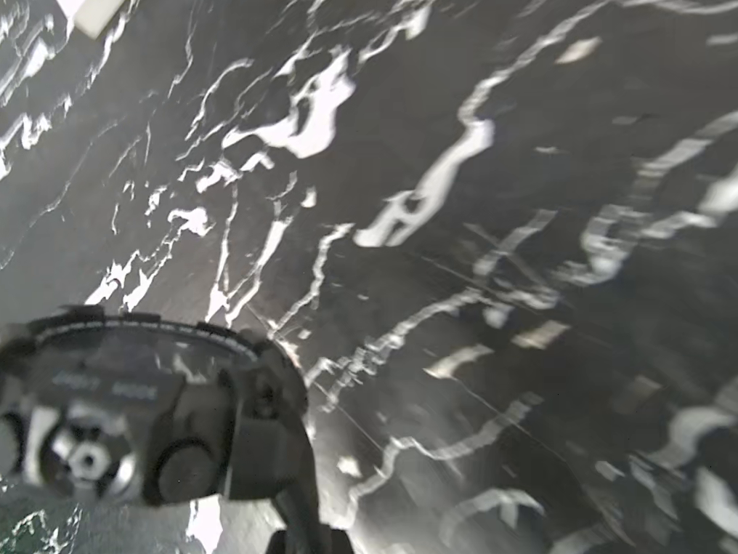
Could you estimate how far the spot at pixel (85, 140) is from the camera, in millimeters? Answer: About 218 mm
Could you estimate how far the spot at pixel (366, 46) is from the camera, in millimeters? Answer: About 173 mm
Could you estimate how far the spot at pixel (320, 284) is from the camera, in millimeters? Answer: About 164 mm
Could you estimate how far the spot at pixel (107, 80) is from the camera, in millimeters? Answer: About 218 mm
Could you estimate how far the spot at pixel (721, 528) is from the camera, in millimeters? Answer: About 122 mm
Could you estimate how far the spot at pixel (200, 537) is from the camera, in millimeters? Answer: About 165 mm
